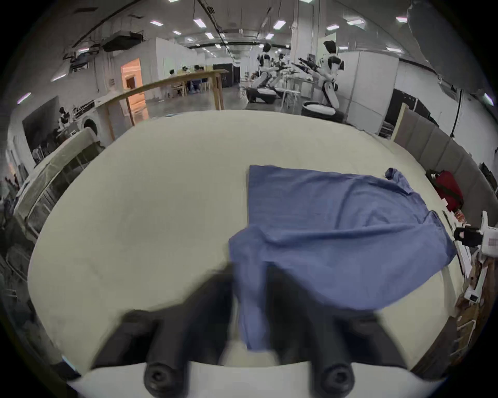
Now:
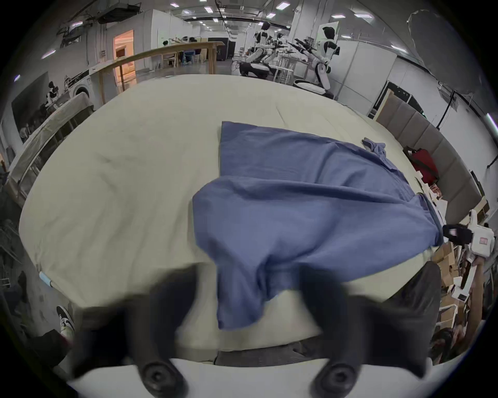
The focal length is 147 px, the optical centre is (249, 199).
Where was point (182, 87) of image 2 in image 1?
[182, 135]
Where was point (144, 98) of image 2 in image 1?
[139, 150]
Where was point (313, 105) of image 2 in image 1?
[335, 146]
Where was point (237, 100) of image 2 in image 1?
[247, 158]
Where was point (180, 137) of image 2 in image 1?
[173, 251]
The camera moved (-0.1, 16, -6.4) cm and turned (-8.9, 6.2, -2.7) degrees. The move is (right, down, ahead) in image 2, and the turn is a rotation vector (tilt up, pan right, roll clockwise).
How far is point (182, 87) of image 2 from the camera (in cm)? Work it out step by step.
Same point in image 1: (182, 135)
Lens distortion: too large to triangulate
Estimated depth: about 48.0 cm
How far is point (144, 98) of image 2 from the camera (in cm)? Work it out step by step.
Same point in image 1: (139, 150)
Lens distortion: too large to triangulate
Estimated depth: about 40.7 cm
